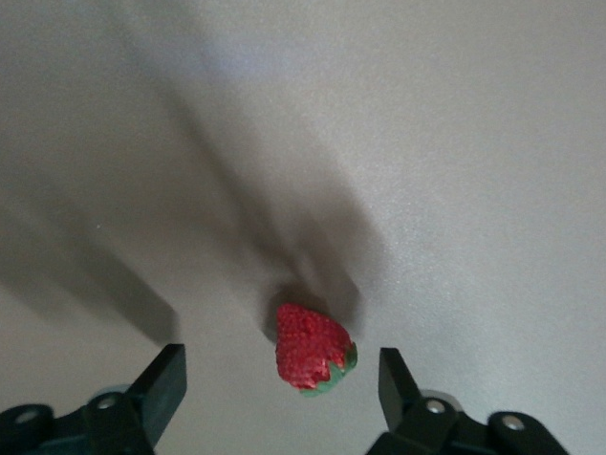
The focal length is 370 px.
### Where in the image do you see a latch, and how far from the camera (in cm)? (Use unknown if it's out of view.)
unknown

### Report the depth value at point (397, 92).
About 13.0 cm.

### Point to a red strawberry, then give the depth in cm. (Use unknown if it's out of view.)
(312, 347), 14.0 cm

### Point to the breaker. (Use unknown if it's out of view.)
unknown

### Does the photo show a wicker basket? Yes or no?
No.

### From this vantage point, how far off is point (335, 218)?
About 14.5 cm.

